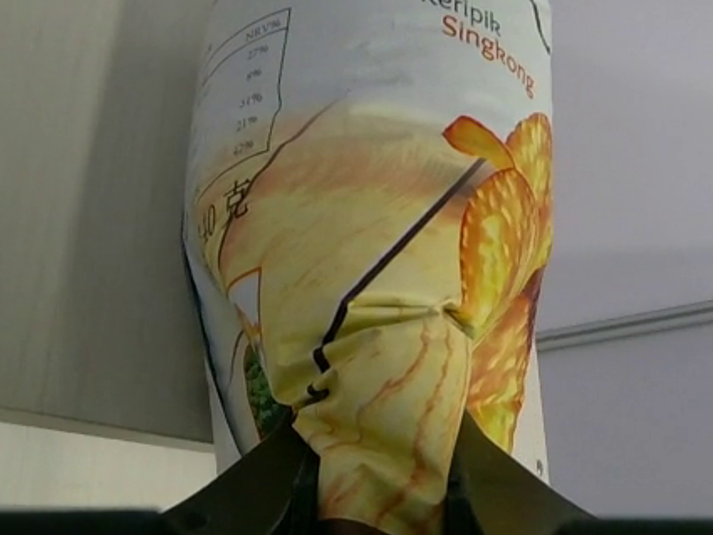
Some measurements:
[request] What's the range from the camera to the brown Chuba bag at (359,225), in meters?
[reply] 0.119 m.
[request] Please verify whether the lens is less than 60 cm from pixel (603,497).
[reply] No.
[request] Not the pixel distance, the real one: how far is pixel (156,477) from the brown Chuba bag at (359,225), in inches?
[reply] 4.3 in.
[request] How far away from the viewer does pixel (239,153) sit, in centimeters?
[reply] 13.4 cm.
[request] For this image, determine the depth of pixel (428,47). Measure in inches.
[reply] 5.4 in.
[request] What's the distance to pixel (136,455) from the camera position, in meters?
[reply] 0.179 m.
